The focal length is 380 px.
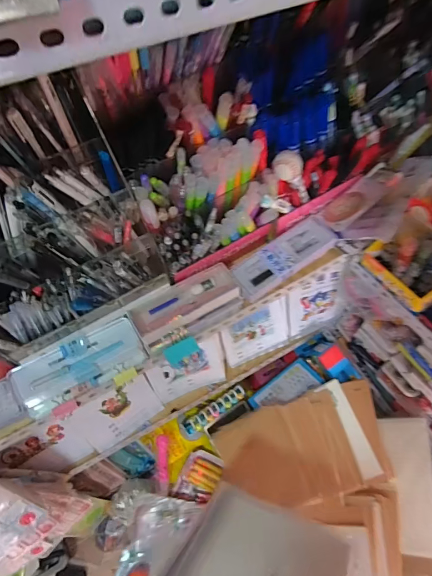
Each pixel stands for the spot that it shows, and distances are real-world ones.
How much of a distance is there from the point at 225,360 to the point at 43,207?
1.679 feet

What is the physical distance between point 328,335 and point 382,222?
379mm

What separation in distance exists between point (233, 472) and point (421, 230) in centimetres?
59.8

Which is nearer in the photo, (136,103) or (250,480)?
(136,103)

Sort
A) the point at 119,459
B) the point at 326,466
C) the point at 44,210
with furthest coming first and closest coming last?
the point at 119,459 → the point at 326,466 → the point at 44,210

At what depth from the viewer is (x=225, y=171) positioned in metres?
0.53

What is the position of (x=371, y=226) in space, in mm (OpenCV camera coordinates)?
(252, -93, 595)

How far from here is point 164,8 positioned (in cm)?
26.2

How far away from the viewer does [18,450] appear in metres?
0.71

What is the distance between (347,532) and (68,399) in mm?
561

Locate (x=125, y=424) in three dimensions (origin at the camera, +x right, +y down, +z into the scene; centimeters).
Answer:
(-18.3, 29.2, 78.0)

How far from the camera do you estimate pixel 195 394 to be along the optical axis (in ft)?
2.71

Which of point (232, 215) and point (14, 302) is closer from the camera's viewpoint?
point (14, 302)

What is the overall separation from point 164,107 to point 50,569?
3.851ft

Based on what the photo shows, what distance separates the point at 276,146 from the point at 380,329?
44.2 centimetres

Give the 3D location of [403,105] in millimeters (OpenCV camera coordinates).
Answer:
(325, -304, 654)

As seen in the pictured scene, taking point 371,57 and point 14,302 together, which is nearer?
point 14,302

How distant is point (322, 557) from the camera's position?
43.7 cm

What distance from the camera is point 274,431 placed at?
0.76 m

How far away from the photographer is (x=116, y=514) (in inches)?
36.66

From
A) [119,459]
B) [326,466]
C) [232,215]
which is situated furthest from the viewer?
[119,459]

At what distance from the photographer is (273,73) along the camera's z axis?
0.55 metres

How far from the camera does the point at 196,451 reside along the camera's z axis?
844mm
